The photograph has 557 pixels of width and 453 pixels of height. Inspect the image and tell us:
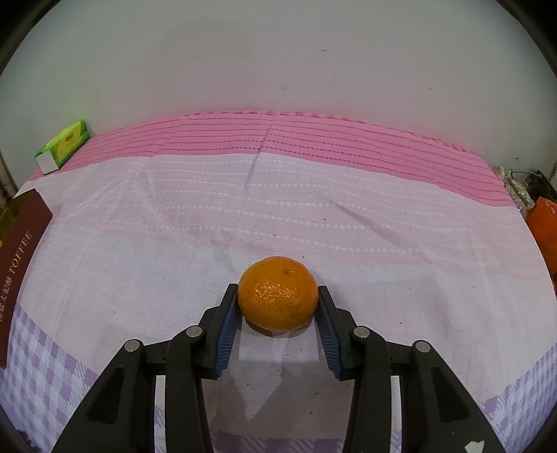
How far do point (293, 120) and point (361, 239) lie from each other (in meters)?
0.221

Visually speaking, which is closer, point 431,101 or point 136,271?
point 136,271

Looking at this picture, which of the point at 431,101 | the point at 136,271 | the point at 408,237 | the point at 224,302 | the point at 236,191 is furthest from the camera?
the point at 431,101

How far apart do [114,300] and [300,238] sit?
0.140 m

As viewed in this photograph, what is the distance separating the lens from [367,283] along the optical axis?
127 millimetres

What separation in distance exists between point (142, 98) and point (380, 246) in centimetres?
44.5

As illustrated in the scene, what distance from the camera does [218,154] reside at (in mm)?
222

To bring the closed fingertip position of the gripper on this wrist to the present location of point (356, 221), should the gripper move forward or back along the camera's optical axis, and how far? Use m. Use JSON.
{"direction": "forward", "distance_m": 0.032}

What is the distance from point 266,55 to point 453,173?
333 millimetres

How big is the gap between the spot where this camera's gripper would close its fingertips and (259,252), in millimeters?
32

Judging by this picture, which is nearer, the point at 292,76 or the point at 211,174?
the point at 211,174

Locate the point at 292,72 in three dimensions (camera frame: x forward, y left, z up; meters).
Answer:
(0.255, -0.024, 0.250)

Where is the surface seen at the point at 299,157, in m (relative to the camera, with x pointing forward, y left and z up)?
(0.219, -0.024, 0.085)

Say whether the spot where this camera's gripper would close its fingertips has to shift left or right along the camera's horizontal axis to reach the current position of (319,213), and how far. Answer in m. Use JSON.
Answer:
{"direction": "right", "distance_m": 0.032}

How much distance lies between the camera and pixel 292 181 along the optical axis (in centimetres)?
19.0

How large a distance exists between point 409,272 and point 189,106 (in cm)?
39.3

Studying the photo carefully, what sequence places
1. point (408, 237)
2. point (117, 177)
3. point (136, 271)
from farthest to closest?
point (117, 177) > point (408, 237) > point (136, 271)

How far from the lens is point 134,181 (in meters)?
0.194

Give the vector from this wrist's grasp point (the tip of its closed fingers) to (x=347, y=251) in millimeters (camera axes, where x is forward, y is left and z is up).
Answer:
(14, -48, 27)

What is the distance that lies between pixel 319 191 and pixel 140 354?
172mm

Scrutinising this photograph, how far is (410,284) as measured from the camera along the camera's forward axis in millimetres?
126

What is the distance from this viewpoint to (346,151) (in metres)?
0.235

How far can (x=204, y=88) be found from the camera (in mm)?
279

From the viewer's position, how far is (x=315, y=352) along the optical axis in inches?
3.99

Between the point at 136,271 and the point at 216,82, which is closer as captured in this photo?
the point at 136,271

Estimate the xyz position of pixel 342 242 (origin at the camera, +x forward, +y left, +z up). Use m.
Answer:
(0.148, -0.047, -0.004)

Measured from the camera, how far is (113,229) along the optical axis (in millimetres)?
151
